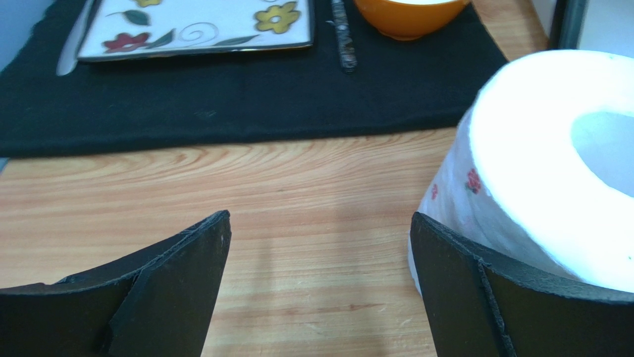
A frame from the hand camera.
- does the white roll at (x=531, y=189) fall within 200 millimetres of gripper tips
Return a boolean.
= True
